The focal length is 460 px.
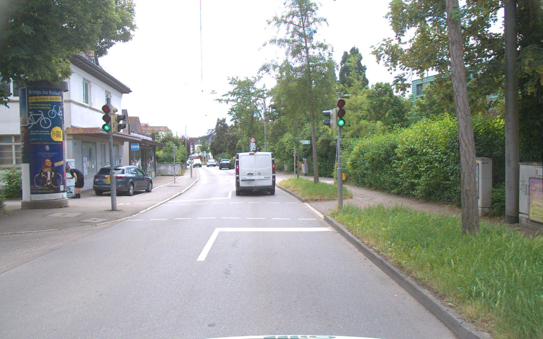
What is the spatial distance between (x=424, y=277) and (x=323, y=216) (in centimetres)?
714

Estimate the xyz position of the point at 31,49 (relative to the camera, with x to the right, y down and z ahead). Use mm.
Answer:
(-6165, -2827, 11527)

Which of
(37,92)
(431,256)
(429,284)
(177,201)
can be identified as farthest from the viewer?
(177,201)

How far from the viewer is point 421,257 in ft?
19.5

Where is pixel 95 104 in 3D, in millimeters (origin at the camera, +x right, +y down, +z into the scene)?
(-10408, -3461, 26376)

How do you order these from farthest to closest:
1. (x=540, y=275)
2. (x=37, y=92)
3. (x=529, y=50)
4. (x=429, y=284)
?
(x=37, y=92), (x=529, y=50), (x=429, y=284), (x=540, y=275)

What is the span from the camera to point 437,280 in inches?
207

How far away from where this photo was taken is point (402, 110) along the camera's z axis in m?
45.9

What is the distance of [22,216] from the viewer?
42.1ft

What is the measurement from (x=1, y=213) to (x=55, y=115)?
3.94 metres

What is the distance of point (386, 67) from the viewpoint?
10.8 metres

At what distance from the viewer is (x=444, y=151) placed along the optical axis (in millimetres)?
14977

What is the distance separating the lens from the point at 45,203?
15.2 m

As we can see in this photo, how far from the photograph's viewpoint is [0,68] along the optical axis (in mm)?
11617

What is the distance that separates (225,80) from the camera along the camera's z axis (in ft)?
187

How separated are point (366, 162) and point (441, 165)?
8987mm

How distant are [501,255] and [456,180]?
371 inches

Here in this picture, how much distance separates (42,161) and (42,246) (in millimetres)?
7275

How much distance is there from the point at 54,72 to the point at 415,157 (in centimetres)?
1248

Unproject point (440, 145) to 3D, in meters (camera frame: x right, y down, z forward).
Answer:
(5.49, -0.69, 15.23)

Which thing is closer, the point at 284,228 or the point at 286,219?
the point at 284,228

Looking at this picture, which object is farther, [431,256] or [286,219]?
[286,219]

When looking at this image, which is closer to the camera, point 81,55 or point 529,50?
point 529,50
